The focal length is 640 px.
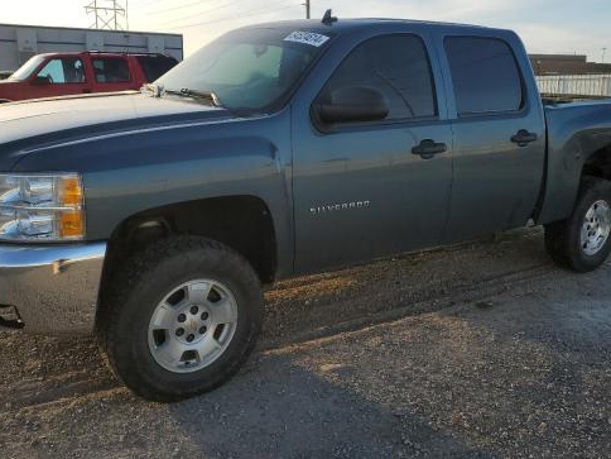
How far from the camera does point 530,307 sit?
4.64m

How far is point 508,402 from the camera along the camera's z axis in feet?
10.8

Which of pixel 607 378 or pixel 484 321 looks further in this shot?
pixel 484 321

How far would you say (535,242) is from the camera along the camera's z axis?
21.0 feet

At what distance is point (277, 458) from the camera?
2.83m

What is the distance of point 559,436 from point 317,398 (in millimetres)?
1179

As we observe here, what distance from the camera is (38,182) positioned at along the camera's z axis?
278cm

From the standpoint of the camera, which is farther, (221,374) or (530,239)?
(530,239)

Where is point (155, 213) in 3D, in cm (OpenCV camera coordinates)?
(-74, -8, 316)

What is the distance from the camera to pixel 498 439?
9.77 ft

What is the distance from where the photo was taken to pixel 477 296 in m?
4.85

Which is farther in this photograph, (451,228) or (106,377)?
(451,228)

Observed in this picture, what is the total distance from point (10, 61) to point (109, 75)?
53.1ft

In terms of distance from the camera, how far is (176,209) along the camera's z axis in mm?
3242

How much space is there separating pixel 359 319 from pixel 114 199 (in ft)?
6.78

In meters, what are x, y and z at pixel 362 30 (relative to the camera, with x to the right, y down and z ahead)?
(0.35, -1.22, 3.89)

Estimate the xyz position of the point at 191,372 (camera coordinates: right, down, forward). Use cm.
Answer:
(-58, 73, 326)

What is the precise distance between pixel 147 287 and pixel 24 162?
77 centimetres

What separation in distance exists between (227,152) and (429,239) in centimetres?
169

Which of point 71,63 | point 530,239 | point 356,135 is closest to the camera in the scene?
point 356,135

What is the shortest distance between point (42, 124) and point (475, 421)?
2567mm

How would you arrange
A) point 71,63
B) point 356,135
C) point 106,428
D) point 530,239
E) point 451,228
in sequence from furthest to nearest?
1. point 71,63
2. point 530,239
3. point 451,228
4. point 356,135
5. point 106,428

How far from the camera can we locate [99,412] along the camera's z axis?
3165mm
